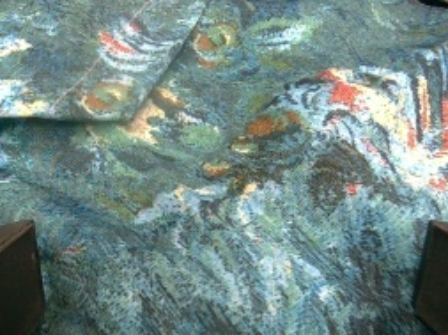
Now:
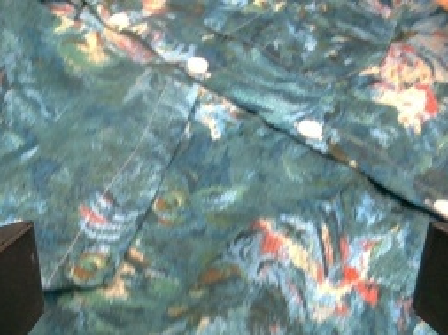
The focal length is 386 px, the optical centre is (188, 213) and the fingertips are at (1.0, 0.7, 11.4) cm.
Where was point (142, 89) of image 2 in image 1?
out of view
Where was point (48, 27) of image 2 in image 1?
out of view
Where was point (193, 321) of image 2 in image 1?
[237, 185]
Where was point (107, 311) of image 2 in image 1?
[129, 149]
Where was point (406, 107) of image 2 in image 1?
out of view
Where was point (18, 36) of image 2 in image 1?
out of view
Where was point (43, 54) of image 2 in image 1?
out of view
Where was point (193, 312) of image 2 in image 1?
[237, 174]
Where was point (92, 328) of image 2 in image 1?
[111, 171]
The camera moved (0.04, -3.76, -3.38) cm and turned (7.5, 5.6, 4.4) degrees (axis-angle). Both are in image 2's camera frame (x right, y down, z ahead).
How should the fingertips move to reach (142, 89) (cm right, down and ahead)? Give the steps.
Match in image 1: out of view, so can't triangulate
Estimated depth ≈ 21.3 cm
Right of the camera = (x − centre x) × depth ÷ focal length = (142 − 188) × 21.3 ÷ 386 = -2.5 cm
Down from the camera = (y − centre y) × depth ÷ focal length = (89 − 213) × 21.3 ÷ 386 = -6.8 cm
Offset = (right, down, depth) − fingertips = (-2.5, -6.8, 21.3) − (1.0, 0.7, 11.4) = (-3.5, -7.5, 9.9) cm
Between the fingers? no
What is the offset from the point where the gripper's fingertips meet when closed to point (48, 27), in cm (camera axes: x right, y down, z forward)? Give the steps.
Match in image 1: out of view, so can't triangulate
Estimated depth ≈ 20.1 cm
Right of the camera ≈ -7.4 cm
Down from the camera ≈ -9.8 cm
Offset = (right, down, depth) − fingertips = (-7.4, -9.8, 20.1) − (1.0, 0.7, 11.4) = (-8.4, -10.5, 8.7) cm
Between the fingers? no
